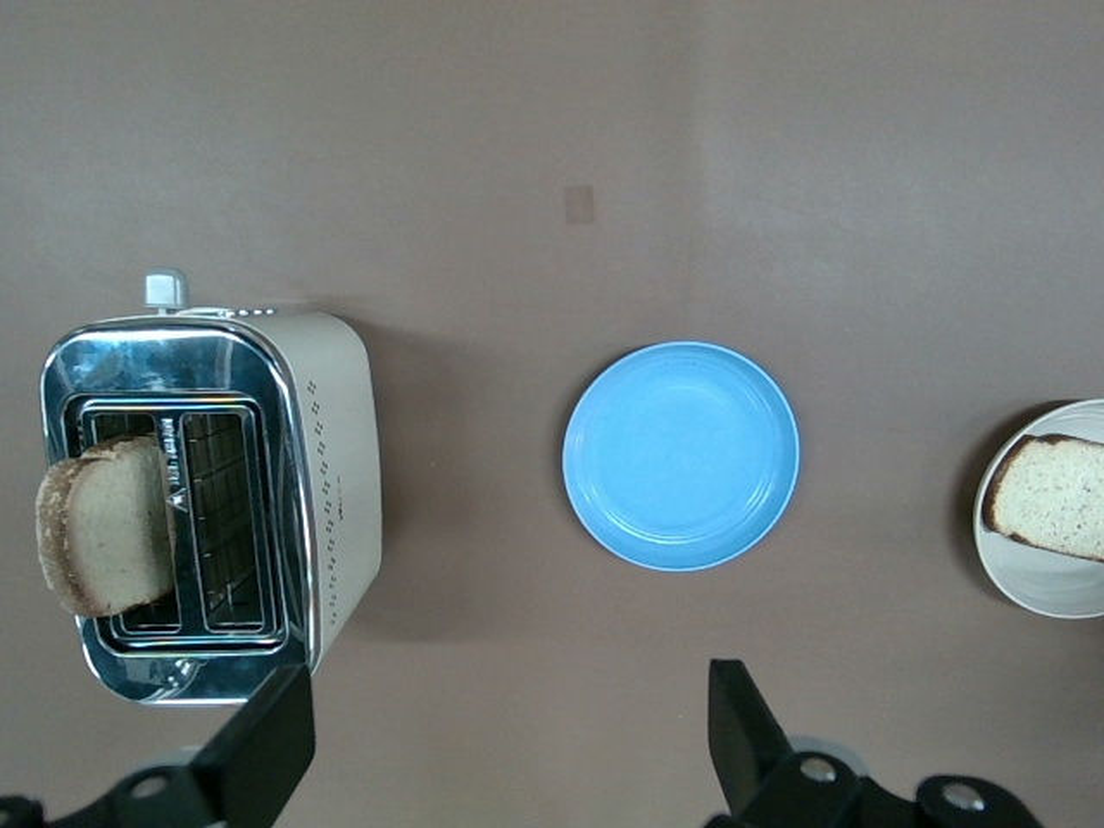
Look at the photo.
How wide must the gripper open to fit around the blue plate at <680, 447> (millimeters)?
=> 199 mm
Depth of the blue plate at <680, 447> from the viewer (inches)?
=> 22.7 in
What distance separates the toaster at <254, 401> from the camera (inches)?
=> 15.3 in
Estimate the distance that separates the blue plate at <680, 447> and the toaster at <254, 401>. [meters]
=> 0.341 m
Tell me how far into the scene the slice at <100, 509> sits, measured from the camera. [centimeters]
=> 37.5 cm
